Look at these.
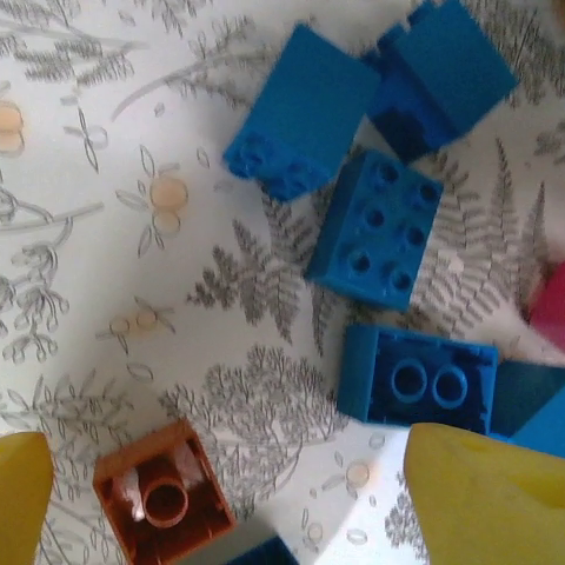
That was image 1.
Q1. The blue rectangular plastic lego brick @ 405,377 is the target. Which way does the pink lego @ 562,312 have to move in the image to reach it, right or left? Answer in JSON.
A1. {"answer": "left"}

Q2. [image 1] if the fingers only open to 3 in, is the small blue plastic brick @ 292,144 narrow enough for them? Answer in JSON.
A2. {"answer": true}

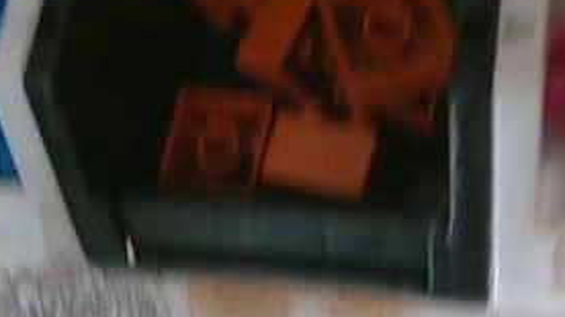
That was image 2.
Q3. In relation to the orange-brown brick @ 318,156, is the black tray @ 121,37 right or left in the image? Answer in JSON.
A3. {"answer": "left"}

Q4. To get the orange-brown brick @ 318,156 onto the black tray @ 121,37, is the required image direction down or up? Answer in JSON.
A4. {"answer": "up"}

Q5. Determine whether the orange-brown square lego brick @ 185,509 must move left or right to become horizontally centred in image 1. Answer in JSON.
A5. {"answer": "right"}

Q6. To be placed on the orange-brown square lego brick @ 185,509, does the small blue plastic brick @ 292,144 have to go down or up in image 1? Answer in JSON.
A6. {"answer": "down"}

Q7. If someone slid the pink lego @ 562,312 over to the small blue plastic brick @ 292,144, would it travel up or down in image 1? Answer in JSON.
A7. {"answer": "up"}

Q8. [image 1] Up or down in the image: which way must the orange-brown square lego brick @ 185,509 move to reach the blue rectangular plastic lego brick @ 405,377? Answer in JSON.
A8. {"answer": "up"}

